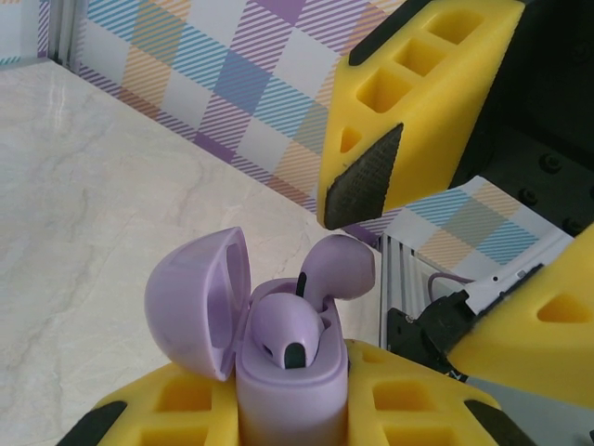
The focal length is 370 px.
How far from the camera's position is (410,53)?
3.47 inches

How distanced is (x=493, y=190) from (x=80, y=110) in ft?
2.434

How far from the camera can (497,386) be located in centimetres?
58.6

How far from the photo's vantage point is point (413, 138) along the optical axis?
8.5 cm

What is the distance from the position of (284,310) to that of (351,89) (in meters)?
0.053

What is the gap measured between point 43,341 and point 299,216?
43.7 centimetres

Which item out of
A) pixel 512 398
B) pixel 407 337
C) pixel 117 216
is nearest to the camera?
pixel 117 216

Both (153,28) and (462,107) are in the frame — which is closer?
(462,107)

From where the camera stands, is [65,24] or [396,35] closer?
[396,35]

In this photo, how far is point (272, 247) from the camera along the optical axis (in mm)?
573

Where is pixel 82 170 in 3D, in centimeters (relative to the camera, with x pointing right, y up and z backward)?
(-28.9, 7.4, -49.9)

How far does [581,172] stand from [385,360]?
85mm

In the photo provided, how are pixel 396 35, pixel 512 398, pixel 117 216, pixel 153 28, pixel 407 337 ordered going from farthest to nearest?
pixel 153 28 > pixel 512 398 > pixel 407 337 > pixel 117 216 > pixel 396 35

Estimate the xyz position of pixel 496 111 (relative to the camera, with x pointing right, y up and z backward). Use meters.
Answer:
(0.060, 0.033, -0.106)

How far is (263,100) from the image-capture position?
68.6 centimetres

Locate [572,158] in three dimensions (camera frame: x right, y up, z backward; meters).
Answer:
(0.083, 0.020, -0.107)

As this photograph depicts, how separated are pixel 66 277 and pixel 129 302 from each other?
0.226 feet

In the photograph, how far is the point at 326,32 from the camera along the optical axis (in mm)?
602

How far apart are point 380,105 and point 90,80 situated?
0.823 metres

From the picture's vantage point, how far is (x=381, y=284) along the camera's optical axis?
25.27 inches

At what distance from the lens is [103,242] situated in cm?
43.3

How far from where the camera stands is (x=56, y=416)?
294 mm

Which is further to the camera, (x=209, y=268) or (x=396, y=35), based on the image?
(x=396, y=35)
